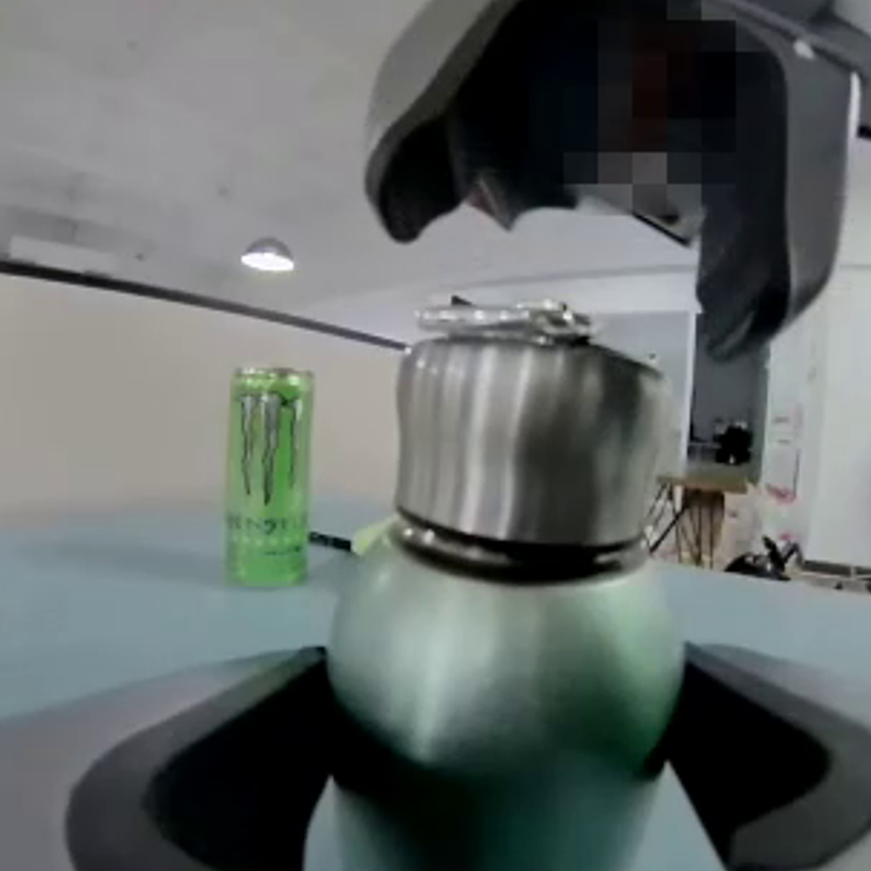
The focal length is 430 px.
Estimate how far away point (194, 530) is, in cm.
35.9
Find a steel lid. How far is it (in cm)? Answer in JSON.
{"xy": [527, 444], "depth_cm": 7.5}
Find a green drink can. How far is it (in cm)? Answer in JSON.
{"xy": [271, 469], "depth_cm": 25.3}
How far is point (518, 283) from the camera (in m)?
4.093
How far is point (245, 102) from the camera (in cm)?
288.8
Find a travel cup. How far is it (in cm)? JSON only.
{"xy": [498, 702], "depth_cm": 7.1}
